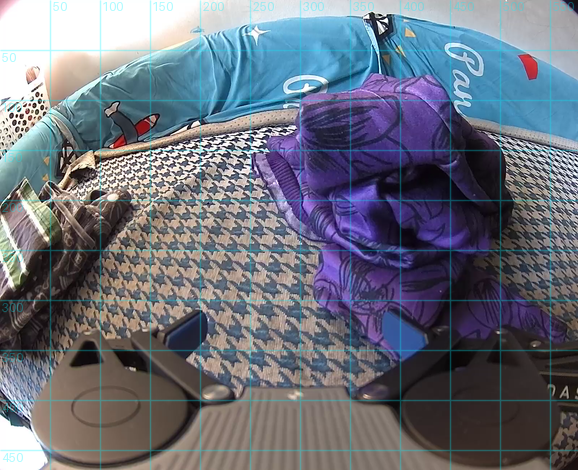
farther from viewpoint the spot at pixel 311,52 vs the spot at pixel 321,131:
The spot at pixel 311,52.
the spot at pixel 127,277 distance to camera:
264 mm.
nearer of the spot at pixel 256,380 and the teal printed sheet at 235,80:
The spot at pixel 256,380.
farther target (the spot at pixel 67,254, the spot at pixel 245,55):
The spot at pixel 245,55.
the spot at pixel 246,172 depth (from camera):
339 mm.
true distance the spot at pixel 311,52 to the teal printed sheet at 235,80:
136 mm.
